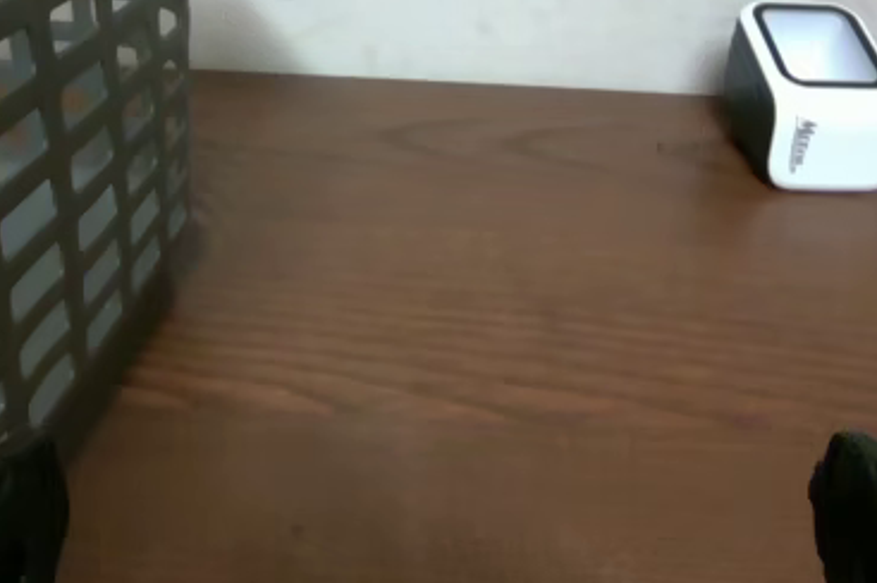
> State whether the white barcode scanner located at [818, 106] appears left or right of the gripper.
Right.
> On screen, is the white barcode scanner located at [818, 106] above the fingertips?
Yes.
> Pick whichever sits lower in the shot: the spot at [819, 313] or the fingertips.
The fingertips.
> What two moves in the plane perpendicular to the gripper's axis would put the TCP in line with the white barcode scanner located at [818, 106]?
Right by 0.230 metres, down by 0.079 metres.
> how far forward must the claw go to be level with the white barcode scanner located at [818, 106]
0.372 metres.
